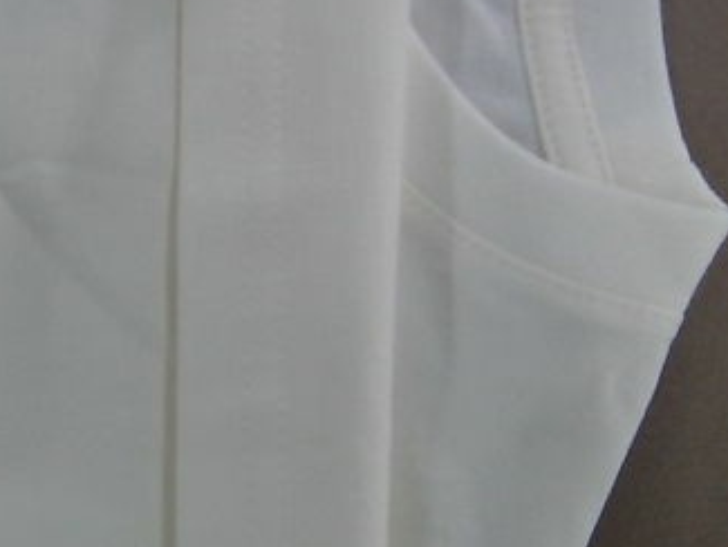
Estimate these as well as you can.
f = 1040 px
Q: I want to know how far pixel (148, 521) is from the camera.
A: 0.190 metres.
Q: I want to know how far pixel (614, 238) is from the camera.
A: 0.208 metres.
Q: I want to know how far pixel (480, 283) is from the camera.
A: 0.204 metres.
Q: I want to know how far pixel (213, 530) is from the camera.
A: 0.191 metres.
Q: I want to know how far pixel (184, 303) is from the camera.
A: 0.196 metres.
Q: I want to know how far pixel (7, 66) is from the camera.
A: 0.197 metres.
